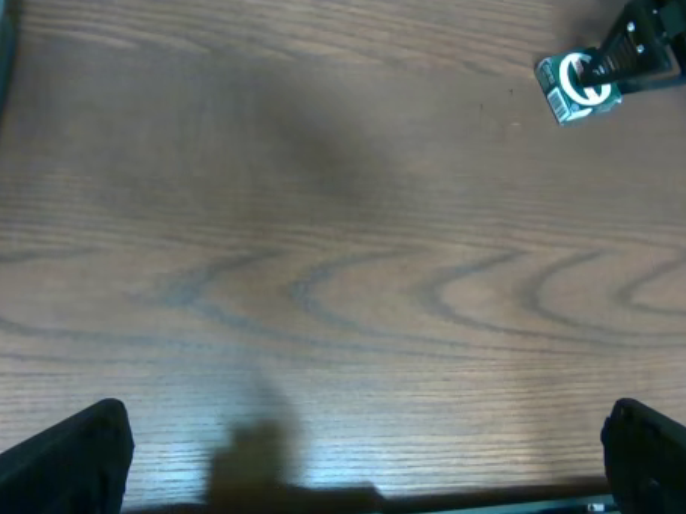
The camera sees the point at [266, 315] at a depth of 39.8 centimetres.
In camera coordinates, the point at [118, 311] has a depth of 38.2 centimetres.
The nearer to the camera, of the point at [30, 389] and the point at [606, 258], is the point at [30, 389].
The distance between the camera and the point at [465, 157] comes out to 45.4 centimetres.
